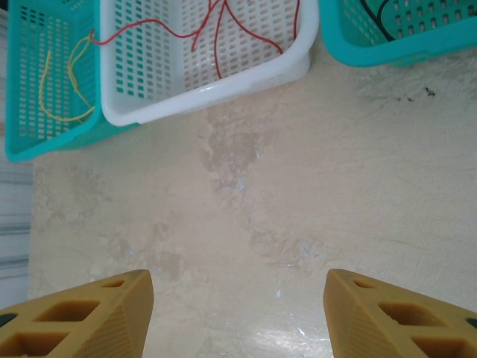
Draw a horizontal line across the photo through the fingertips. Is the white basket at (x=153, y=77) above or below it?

above

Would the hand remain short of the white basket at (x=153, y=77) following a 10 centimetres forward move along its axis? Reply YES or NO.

YES

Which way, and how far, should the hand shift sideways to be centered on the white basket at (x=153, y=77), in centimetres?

left: 11.9 centimetres

